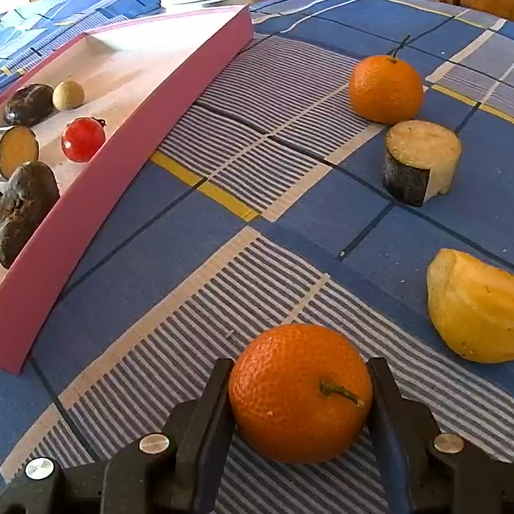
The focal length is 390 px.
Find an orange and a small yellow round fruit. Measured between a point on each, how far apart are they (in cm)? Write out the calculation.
Orange: pixel (300, 392), depth ≈ 9.1 cm
Small yellow round fruit: pixel (69, 94), depth ≈ 23.2 cm
Gap across the image ≈ 23.1 cm
Depth gap = 23.2 - 9.1 = 14.1 cm
Distance = √(gap across the image² + depth gap²) = √(23.1² + 14.1²) = 27.1 cm
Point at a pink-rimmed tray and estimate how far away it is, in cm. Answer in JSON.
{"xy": [155, 120], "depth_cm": 18.9}
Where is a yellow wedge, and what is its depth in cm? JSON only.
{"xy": [489, 308], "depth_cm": 10.9}
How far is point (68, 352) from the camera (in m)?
0.131
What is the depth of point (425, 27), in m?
0.291
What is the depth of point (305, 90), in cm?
23.0
